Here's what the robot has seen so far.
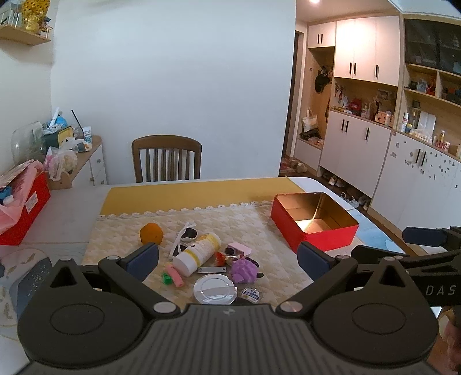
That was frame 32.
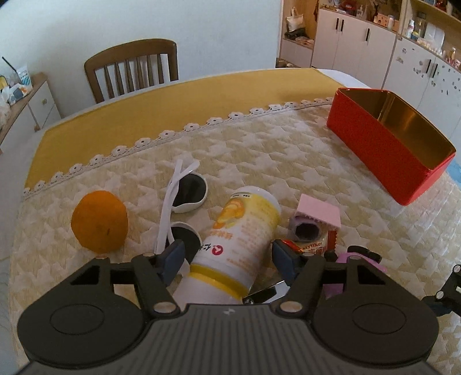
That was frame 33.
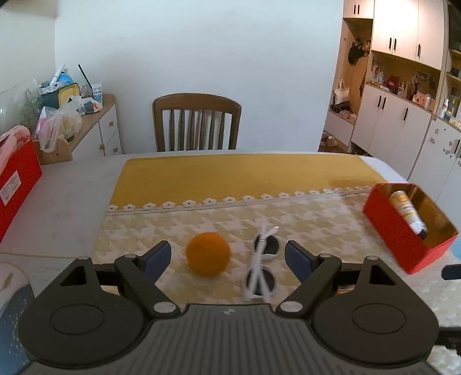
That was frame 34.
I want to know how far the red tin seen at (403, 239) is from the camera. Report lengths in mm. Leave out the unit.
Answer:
269
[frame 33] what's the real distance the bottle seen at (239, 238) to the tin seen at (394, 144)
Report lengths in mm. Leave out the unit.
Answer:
216
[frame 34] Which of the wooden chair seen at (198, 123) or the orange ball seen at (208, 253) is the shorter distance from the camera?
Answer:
orange ball
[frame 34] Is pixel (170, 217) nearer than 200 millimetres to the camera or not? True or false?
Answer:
false
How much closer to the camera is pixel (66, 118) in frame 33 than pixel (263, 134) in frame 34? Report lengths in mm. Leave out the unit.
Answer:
939
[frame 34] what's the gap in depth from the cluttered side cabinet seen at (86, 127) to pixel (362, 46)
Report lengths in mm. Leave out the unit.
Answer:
1450
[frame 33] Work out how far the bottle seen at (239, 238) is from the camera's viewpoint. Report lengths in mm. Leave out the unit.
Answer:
138
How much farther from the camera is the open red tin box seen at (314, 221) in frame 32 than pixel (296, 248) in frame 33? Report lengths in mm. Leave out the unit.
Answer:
455
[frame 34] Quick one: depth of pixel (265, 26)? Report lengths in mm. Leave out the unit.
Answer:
880
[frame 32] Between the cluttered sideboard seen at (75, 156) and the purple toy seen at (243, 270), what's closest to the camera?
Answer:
purple toy
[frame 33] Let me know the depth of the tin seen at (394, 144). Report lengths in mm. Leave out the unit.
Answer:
195
